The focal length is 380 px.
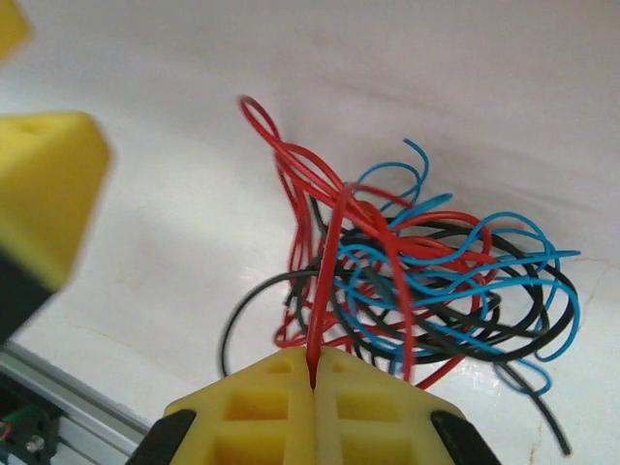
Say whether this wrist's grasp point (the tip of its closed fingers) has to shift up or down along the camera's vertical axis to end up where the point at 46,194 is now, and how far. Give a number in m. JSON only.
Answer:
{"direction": "up", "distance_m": 0.042}

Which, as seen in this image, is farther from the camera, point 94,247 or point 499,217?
point 94,247

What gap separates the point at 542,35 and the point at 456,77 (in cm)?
3.6

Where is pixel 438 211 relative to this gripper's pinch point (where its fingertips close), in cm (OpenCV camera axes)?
(6.0, -4.3, 8.6)

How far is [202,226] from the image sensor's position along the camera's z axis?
0.781 feet

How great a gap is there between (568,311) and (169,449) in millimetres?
178

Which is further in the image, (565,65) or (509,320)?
(509,320)

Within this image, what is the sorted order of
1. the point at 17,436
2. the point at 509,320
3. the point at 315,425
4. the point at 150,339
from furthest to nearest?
1. the point at 17,436
2. the point at 150,339
3. the point at 509,320
4. the point at 315,425

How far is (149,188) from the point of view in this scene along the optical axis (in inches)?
9.68

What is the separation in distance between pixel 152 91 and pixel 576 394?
0.933ft

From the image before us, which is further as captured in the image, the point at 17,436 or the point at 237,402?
the point at 17,436

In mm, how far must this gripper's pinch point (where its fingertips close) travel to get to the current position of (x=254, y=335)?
155

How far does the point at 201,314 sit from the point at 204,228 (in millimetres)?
59

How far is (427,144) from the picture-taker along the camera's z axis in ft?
0.607

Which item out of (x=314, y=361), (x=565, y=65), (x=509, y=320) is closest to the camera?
(x=314, y=361)

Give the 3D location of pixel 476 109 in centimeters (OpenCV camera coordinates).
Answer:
(7.8, -5.7, 17.5)

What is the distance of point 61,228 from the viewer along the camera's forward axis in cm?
8.4

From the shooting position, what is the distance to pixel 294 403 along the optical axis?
0.220ft

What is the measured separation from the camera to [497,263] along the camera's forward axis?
0.527 feet

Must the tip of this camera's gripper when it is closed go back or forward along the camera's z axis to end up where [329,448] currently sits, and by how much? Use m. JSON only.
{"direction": "back", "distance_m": 0.039}

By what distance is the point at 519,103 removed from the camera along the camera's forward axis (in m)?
0.169

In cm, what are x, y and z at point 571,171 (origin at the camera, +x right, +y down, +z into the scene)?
(11.7, -2.7, 16.8)

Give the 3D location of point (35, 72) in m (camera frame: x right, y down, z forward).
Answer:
(-0.187, -0.110, 0.258)

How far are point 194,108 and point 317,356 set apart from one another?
18.5cm

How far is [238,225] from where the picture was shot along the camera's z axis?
0.229m

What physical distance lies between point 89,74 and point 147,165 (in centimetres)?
7.1

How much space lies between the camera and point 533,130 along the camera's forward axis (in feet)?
0.555
